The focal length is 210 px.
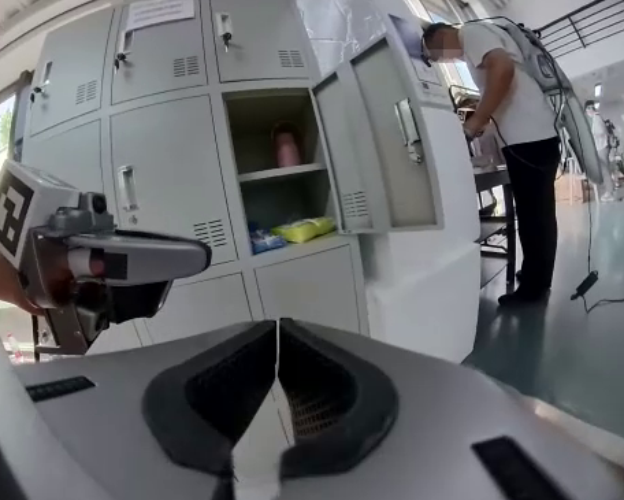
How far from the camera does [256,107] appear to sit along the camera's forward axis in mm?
499

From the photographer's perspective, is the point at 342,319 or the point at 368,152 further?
the point at 342,319

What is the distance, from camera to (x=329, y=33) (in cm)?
51.7

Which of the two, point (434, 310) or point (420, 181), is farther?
point (434, 310)

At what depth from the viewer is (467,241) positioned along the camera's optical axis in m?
0.69

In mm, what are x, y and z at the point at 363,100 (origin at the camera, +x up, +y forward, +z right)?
(326, 391, 126)

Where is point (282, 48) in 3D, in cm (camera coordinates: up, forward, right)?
(56.4, 41.8, -6.3)

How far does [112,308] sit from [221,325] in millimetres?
354

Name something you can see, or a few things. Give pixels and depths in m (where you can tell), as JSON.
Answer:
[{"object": "cable", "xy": [605, 302]}, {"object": "person", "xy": [520, 141]}, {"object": "grey locker bank", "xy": [155, 166], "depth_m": 0.361}, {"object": "yellow packet", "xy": [307, 228], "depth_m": 0.574}, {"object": "pink bottle", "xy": [288, 147], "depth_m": 0.604}]

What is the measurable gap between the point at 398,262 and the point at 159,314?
0.62 m

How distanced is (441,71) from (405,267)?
6.555ft

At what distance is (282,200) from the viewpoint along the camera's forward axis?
855 mm

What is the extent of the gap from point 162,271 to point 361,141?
456 mm

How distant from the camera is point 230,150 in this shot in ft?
1.38

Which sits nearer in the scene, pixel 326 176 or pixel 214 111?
pixel 214 111

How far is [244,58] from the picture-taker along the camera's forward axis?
387 mm

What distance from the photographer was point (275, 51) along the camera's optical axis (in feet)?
1.36

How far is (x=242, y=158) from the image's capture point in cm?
74.7
